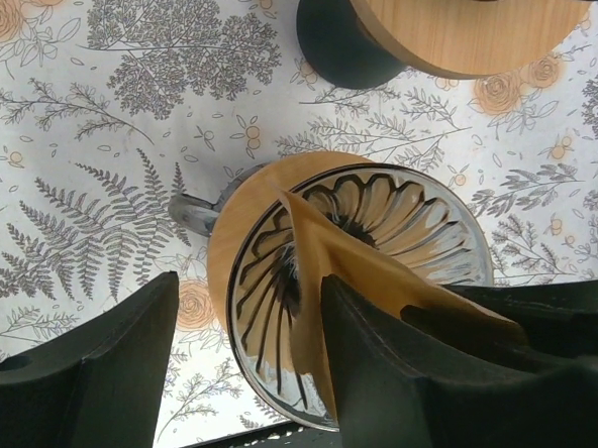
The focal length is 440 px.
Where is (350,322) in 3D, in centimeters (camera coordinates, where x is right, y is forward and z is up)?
(1.2, 10.7, -2.4)

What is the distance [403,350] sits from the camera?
8.4cm

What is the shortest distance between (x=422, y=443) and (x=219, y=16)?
0.980 ft

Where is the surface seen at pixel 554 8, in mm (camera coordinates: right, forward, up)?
(107, 194, 91)

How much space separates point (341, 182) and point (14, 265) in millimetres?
248

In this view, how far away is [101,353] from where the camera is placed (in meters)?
0.076

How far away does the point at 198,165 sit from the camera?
30.5 centimetres

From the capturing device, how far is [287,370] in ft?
0.585

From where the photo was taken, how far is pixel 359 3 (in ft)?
0.587

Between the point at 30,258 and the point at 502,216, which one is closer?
the point at 30,258

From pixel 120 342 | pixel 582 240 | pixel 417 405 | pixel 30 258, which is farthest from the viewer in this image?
pixel 582 240

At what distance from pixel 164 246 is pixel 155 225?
0.055 ft

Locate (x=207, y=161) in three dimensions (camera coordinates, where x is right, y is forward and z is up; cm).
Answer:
(-6.6, 30.7, 4.4)

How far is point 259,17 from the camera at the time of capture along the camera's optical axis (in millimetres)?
302

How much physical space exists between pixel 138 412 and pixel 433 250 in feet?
0.449

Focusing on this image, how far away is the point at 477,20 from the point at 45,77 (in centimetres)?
25.7

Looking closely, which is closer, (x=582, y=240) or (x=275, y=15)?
(x=275, y=15)

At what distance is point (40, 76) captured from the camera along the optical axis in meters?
0.272

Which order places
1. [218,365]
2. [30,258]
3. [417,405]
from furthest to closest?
1. [218,365]
2. [30,258]
3. [417,405]

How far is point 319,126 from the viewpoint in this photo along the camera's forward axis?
12.72 inches

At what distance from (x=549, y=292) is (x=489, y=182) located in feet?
0.824

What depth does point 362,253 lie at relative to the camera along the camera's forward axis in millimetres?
142

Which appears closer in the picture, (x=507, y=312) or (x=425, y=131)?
(x=507, y=312)
